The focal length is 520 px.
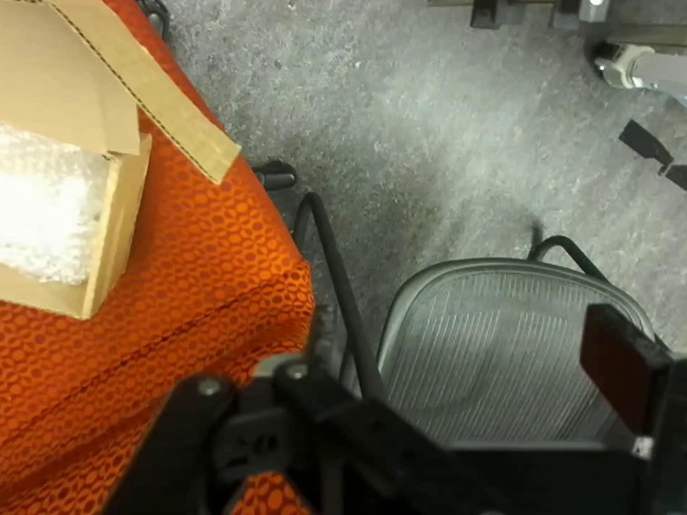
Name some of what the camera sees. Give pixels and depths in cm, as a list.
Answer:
- orange chair [207,247]: 59.1 cm
- box [120,229]: 50.3 cm

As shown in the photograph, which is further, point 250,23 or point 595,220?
point 595,220

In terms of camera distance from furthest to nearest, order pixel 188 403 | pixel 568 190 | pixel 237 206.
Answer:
1. pixel 568 190
2. pixel 237 206
3. pixel 188 403

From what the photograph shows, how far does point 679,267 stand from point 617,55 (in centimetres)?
62.7

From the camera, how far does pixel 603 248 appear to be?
128.5cm

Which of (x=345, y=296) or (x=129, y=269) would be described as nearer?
(x=129, y=269)

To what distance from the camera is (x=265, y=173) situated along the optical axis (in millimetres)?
996

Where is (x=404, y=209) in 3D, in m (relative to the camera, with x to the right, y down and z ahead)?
(0.135, -0.105, 1.150)

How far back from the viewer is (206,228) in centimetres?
57.9

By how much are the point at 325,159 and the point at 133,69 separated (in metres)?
0.797

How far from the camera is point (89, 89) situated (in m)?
0.397

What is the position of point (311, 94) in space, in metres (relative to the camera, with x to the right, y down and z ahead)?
(-0.061, -0.315, 1.015)

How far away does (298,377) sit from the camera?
0.381 ft

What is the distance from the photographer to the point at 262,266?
612 mm

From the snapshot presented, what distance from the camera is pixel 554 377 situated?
0.835 metres

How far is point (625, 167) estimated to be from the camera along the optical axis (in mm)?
1204

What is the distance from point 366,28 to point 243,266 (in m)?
0.602

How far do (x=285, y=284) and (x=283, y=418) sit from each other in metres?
0.514
